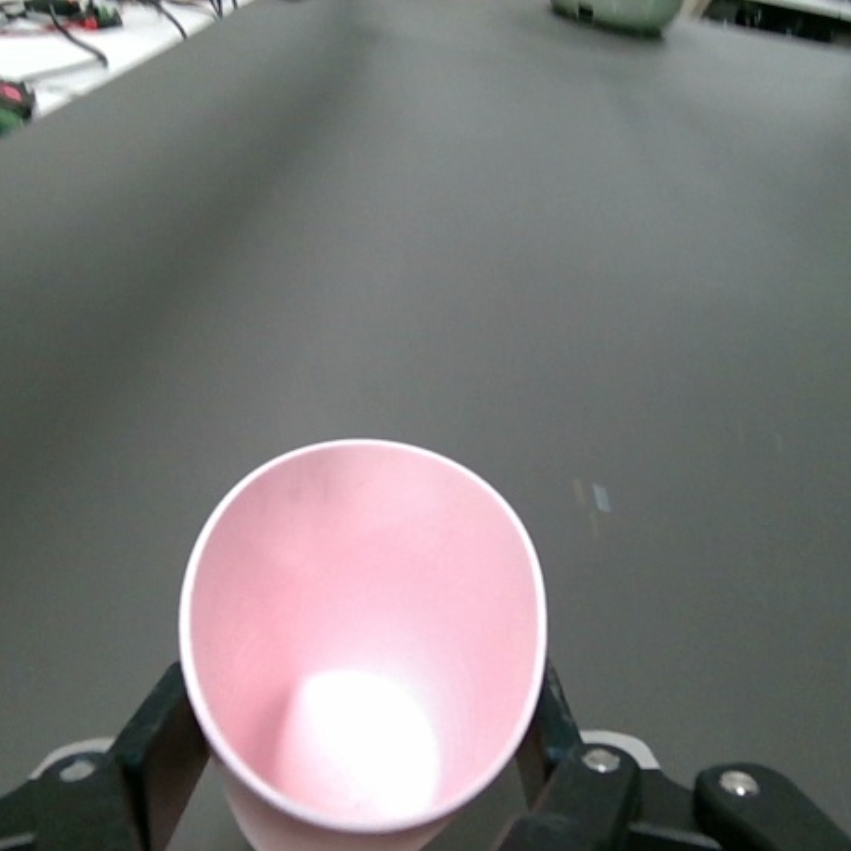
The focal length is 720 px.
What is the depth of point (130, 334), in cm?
37.0
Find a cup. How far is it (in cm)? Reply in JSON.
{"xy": [362, 609], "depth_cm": 18.1}
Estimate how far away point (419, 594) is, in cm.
17.4
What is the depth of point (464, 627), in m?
0.168
